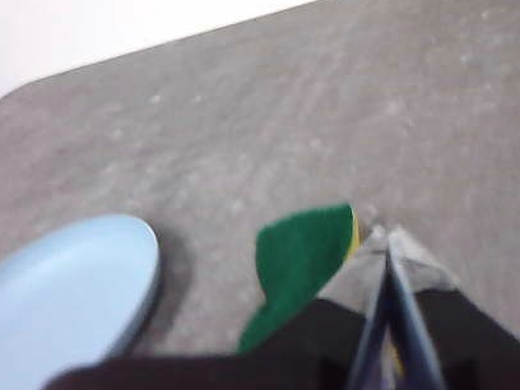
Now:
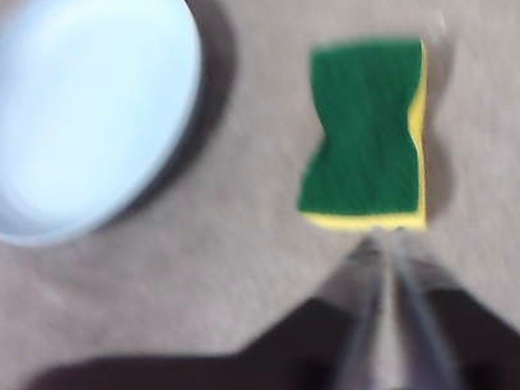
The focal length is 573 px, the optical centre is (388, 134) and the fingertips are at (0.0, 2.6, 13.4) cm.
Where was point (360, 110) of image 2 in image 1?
[298, 264]
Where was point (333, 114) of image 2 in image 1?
[274, 276]
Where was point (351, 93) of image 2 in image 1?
[290, 253]
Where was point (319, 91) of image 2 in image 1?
[262, 262]
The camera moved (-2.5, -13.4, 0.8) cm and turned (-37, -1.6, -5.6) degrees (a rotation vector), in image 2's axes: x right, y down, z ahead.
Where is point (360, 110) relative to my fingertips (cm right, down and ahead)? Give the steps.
Same point in image 1: (298, 264)
Lens distortion: small
Without the rotation = (298, 264) rotated by (37, 1.6, 5.6) degrees = (315, -133)
Disparity in y = -133 - 110 = -243 px
Pixels from centre = -133 - 134 = -267 px
Depth = (focal length * move down - pixels from centre * move ahead) / disparity = (573 * (-13.4) - (-267) * 0.8) / (-243) = (-7678.2 - (-213.6)) / (-243) = -7464.6 / (-243) = 30.7 cm
Right of the camera = (x - centre x) * depth / focal length = (360 - 388) * 30.7 / 573 = -1.5 cm
Down from the camera = (y - centre y) * depth / focal length = (110 - 134) * 30.7 / 573 = -1.3 cm
From the fingertips = (right, down, depth) - fingertips = (-1.5, -1.3, 30.7) - (0.0, 2.6, 13.4) = (-1.5, -3.9, 17.3) cm
Between the fingers? no
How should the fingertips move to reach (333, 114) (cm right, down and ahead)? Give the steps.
Same point in image 1: (274, 276)
Lens distortion: small
Without the rotation = (274, 276) rotated by (37, 1.6, 5.6) degrees = (290, -122)
Disparity in y = -122 - 114 = -236 px
Pixels from centre = -122 - 134 = -256 px
Depth = (focal length * move down - pixels from centre * move ahead) / disparity = (573 * (-13.4) - (-256) * 0.8) / (-236) = (-7678.2 - (-204.8)) / (-236) = -7473.4 / (-236) = 31.7 cm
Right of the camera = (x - centre x) * depth / focal length = (333 - 388) * 31.7 / 573 = -3.0 cm
Down from the camera = (y - centre y) * depth / focal length = (114 - 134) * 31.7 / 573 = -1.1 cm
From the fingertips = (right, down, depth) - fingertips = (-3.0, -1.1, 31.7) - (0.0, 2.6, 13.4) = (-3.0, -3.7, 18.3) cm
Between the fingers? no
